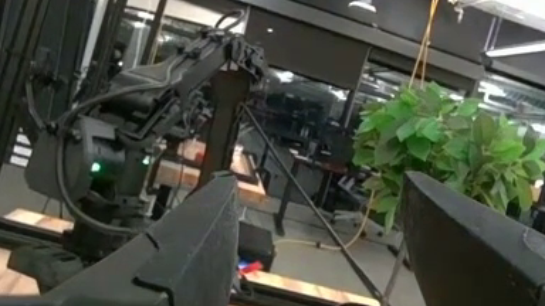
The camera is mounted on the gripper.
the spot at (456, 84) distance from viewpoint: 4846 mm
the spot at (435, 6) distance from viewpoint: 4705 mm
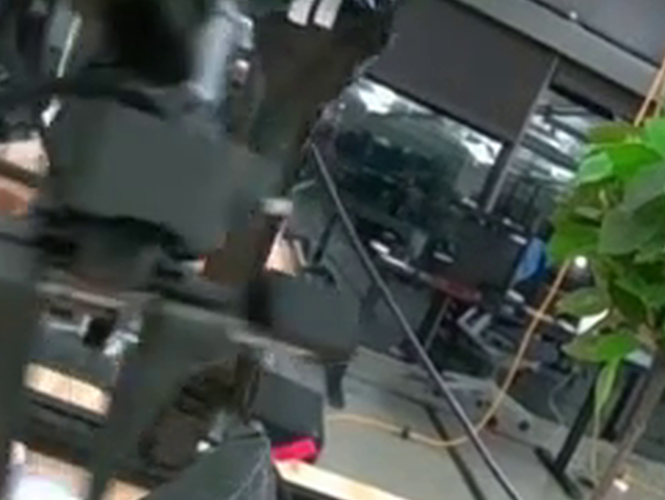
the spot at (4, 261) distance from viewpoint: 296 mm
the spot at (31, 310) distance from viewpoint: 299 mm
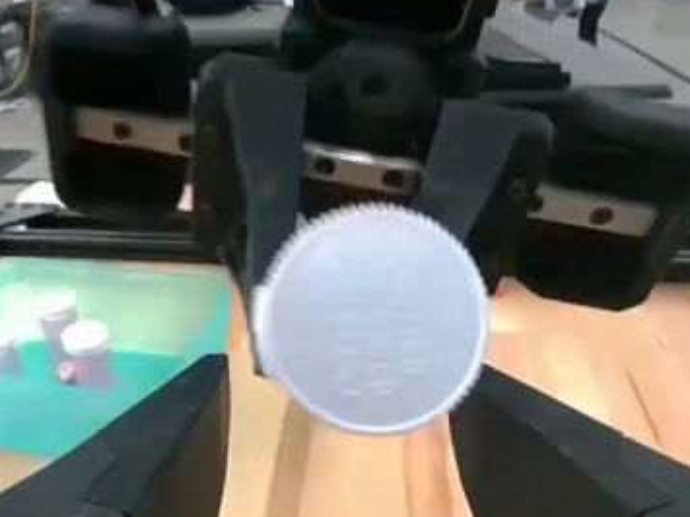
the spot at (142, 296) distance from viewpoint: 435 mm
the spot at (310, 465) distance from viewpoint: 360 mm
